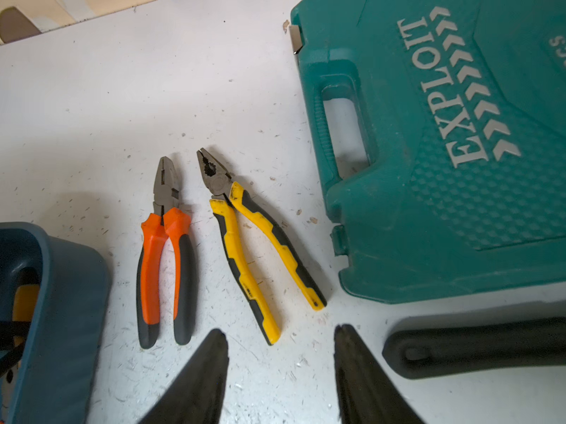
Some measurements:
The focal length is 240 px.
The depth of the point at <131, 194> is 0.257 m.
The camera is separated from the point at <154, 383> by 0.198 m.
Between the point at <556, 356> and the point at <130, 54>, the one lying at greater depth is the point at <130, 54>.
